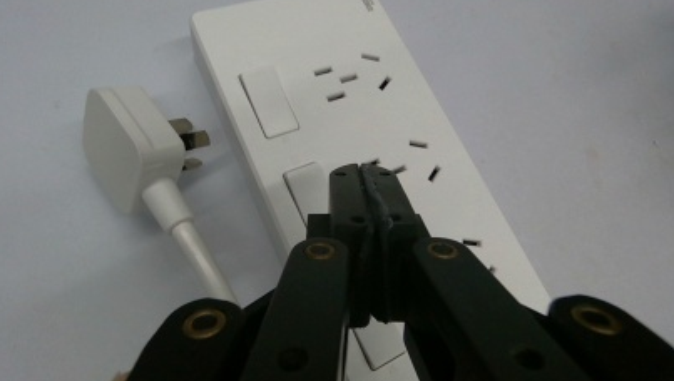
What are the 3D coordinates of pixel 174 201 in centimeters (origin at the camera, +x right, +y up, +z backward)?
(-5.3, -0.4, -11.8)

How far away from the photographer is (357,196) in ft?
0.289

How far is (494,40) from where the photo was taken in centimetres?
21.2

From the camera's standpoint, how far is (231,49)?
0.469 feet

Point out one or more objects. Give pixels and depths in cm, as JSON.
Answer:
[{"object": "rocker switch", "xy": [305, 191], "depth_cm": 13.0}]

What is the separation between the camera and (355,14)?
0.162m

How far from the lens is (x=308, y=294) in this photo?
61 mm

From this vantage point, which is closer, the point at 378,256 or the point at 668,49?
the point at 378,256

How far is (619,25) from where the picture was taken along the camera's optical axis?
24.5cm

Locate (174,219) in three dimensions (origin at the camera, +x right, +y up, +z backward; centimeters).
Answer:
(-5.2, -0.9, -11.5)

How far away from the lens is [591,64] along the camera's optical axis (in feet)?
0.739

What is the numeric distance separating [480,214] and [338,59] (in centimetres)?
8.6

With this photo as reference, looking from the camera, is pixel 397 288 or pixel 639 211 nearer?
pixel 397 288

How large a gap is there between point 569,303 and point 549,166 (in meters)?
0.153

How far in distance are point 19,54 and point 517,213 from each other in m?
0.231

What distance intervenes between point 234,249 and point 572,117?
0.648ft

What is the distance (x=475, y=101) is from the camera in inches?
7.64

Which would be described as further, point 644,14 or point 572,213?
point 644,14
